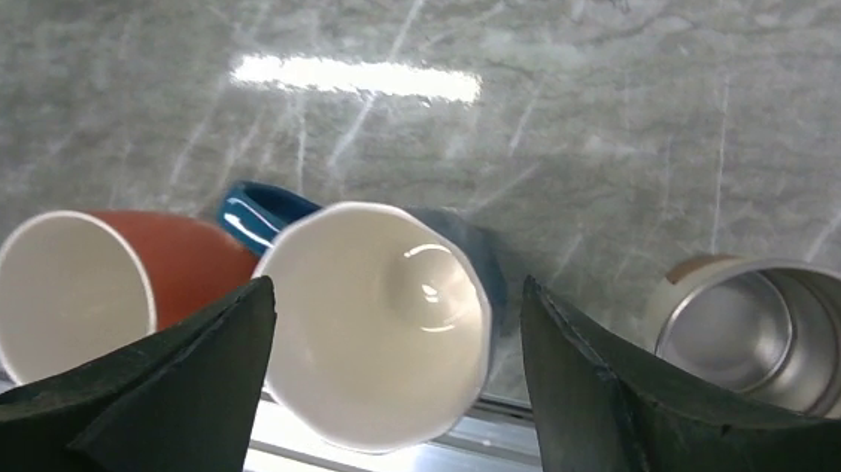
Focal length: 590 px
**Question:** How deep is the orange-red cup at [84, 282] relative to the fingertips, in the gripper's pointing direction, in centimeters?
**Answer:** It's 7.3 centimeters.

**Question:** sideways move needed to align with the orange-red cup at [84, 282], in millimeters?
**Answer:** Something like 153 millimeters left.

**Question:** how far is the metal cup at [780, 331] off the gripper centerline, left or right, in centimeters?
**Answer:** My estimate is 16.9 centimeters right.

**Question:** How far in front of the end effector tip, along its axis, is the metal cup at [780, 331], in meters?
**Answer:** Around 0.050 meters to go.

